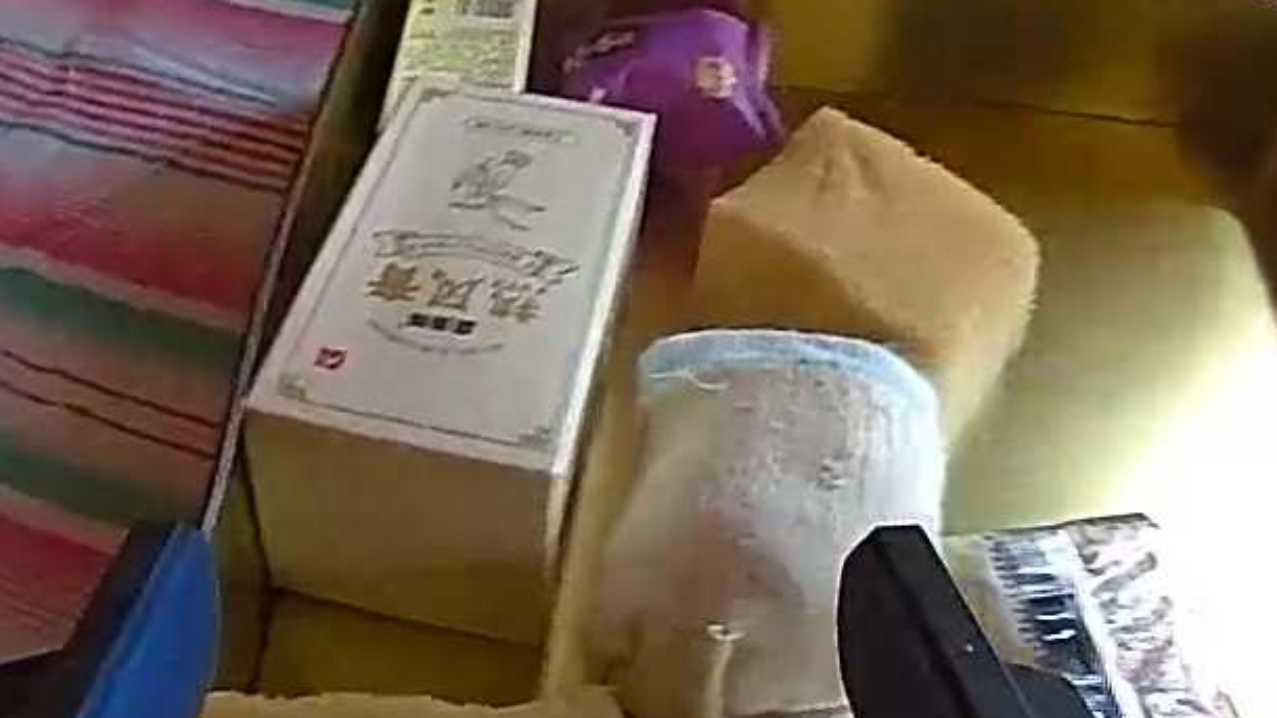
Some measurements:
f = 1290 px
> Which way should the white box at (x=421, y=396) slide to get closer to the centre of the photo, right or left?
Options: left | right
right
> Suppose I mirror this picture across its vertical axis. Would the white box at (x=421, y=396) then appear on the left or right?
Options: left | right
right
> Picture a shutter sliding up over the image from the bottom. Which gets covered first: the purple packet at (x=689, y=74) or the yellow sponge at (x=840, y=235)?
Options: the purple packet | the yellow sponge
the yellow sponge
